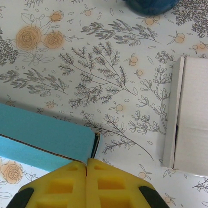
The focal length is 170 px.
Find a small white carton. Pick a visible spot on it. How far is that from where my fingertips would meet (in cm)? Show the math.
Where the fingertips would meet: pixel (85, 168), depth ≈ 9.3 cm
Small white carton: pixel (199, 117), depth ≈ 18.3 cm
Forward = object depth - fingertip depth = 18.3 - 9.3 = 9.0 cm
Right of the fingertips ≈ 12.6 cm
Down from the fingertips ≈ -2.0 cm
Distance = √(forward² + right² + down²) = √(9.0² + 12.6² + (-2.0)²) = 15.6 cm
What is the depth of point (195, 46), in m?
0.224
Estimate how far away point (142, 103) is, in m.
0.223
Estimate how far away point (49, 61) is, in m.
0.249
